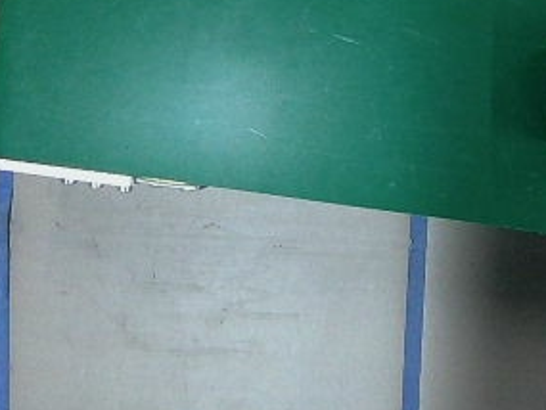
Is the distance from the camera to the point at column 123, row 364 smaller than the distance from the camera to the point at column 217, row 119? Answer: nope
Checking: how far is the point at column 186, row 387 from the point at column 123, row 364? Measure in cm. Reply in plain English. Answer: Around 4 centimeters.
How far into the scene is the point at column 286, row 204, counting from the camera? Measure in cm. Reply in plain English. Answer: About 51 centimeters.
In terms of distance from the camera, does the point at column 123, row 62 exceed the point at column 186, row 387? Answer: nope
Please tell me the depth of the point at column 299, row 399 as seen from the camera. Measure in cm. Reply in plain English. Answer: Estimated at 53 centimeters.
